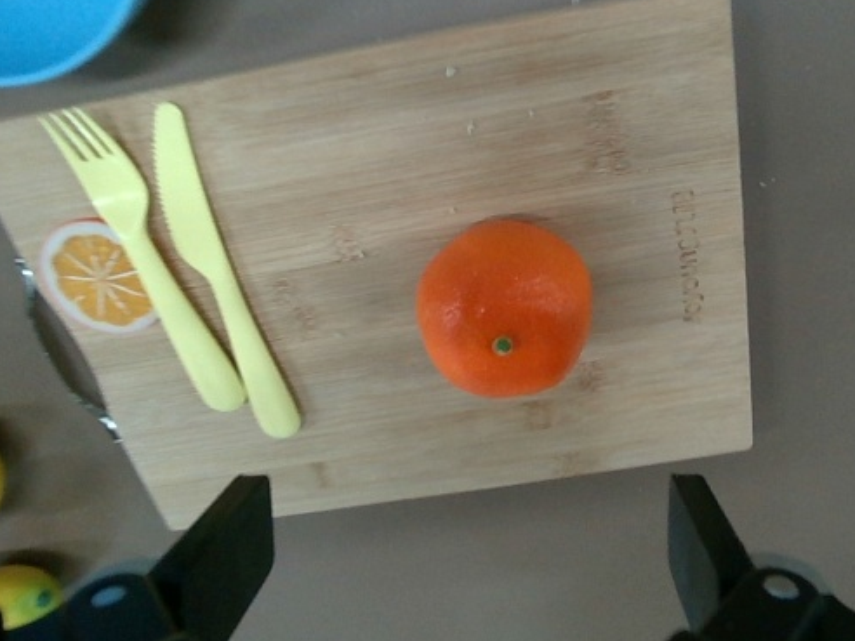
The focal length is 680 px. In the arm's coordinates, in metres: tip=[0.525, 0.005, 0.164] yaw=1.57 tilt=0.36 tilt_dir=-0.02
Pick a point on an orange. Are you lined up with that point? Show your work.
Orange: pixel (503, 297)
Going straight down, the gripper lands at: (489, 275)
Gap right in the picture: about 0.005 m
Gap up in the picture: about -0.007 m
Picture right, in the arm's axes = (cos(yaw), sin(yaw)) = (cos(1.57), sin(1.57)) = (0.001, 1.000)
Picture up, in the arm's axes = (-sin(yaw), cos(yaw)) = (-1.000, 0.001)
Move = gap right * picture right + gap up * picture up = 0.005 * (0.001, 1.000) + (-0.007) * (-1.000, 0.001) = (0.007, 0.005) m
New position = tip + move = (0.525, 0.005) + (0.007, 0.005) = (0.532, 0.010) m
Length of the move = sqrt(0.007^2 + 0.005^2) = 0.009 m
Lined up (within 0.02 m)? 0.009 < 0.02, so yes
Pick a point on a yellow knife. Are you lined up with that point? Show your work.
Yellow knife: pixel (186, 209)
Going straight down, the gripper lands at: (489, 275)
Gap right in the picture: about -0.135 m
Gap up in the picture: about 0.013 m
Picture right, in the arm's axes = (cos(yaw), sin(yaw)) = (cos(1.57), sin(1.57)) = (0.001, 1.000)
Picture up, in the arm's axes = (-sin(yaw), cos(yaw)) = (-1.000, 0.001)
Move = gap right * picture right + gap up * picture up = -0.135 * (0.001, 1.000) + 0.013 * (-1.000, 0.001) = (-0.013, -0.135) m
New position = tip + move = (0.525, 0.005) + (-0.013, -0.135) = (0.512, -0.130) m
Length of the move = sqrt((-0.013)^2 + (-0.135)^2) = 0.136 m
Lined up (within 0.02 m)? 0.136 >= 0.02, so no
